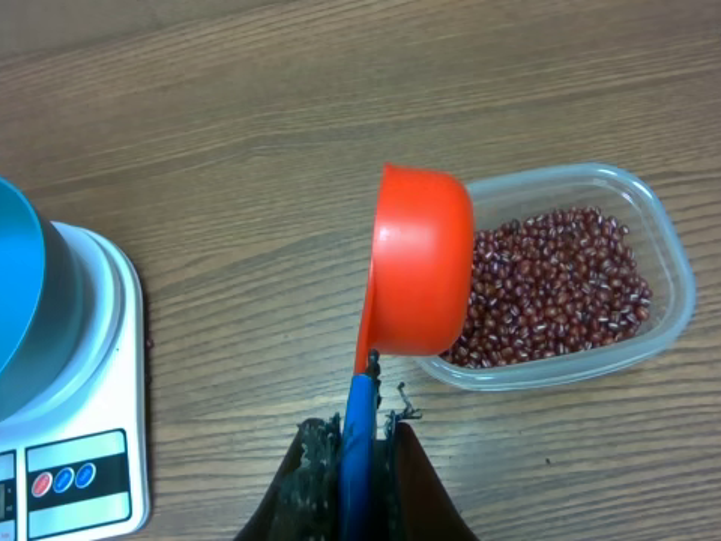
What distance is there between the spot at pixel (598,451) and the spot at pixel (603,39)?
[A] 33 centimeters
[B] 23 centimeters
A

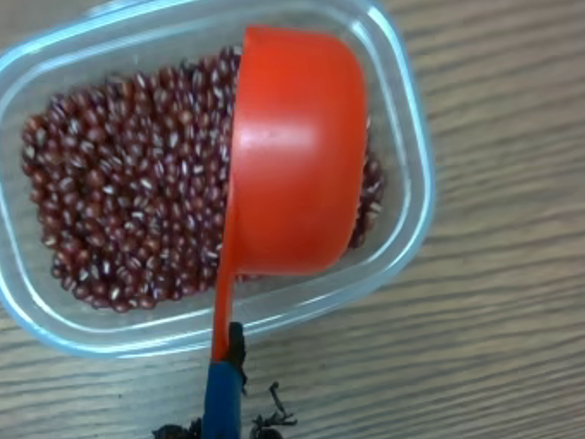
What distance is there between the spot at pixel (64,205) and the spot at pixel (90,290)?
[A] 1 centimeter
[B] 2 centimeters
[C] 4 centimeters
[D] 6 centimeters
C

